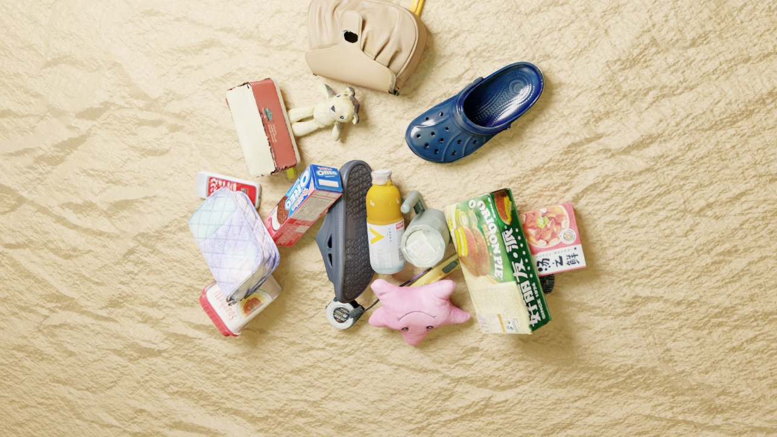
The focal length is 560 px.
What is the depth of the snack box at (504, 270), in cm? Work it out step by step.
Edge pixels: (475, 197), (520, 334)
Actual span parallel to the image plane ≈ 24.6 cm
Span in pixels = √((520 - 475)² + (334 - 197)²) = 144 px
Distance from the camera = focal length · actual span / span in pixels = 560 · 24.6 / 144 = 95.7 cm
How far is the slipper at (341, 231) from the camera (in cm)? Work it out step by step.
Edge pixels: (345, 163), (349, 302)
Actual span parallel to the image plane ≈ 26.0 cm
Span in pixels = √((349 - 345)² + (302 - 163)²) = 139 px
Distance from the camera = focal length · actual span / span in pixels = 560 · 26.0 / 139 = 104.7 cm
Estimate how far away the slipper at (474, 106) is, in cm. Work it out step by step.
Edge pixels: (413, 153), (542, 72)
Actual span parallel to the image plane ≈ 25.3 cm
Span in pixels = √((542 - 413)² + (153 - 72)²) = 152 px
Distance from the camera = focal length · actual span / span in pixels = 560 · 25.3 / 152 = 93.2 cm
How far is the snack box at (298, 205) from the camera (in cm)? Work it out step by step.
Edge pixels: (336, 168), (271, 236)
Actual span parallel to the image plane ≈ 17.2 cm
Span in pixels = √((336 - 271)² + (236 - 168)²) = 94 px
Distance from the camera = focal length · actual span / span in pixels = 560 · 17.2 / 94 = 102.5 cm
